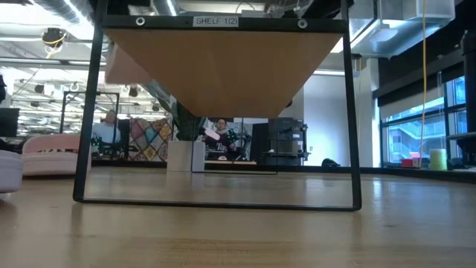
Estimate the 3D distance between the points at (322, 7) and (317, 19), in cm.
5.8
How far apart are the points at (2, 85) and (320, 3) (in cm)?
55.0
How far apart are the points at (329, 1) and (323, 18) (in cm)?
6.1
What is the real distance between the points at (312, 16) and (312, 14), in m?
0.004
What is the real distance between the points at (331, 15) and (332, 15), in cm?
0.1
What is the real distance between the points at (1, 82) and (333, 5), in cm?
56.8
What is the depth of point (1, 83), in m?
0.401
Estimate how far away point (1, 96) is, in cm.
40.6
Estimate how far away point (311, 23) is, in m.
0.469
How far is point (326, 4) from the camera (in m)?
0.408
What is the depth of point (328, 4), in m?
0.406
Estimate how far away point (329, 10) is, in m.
0.407
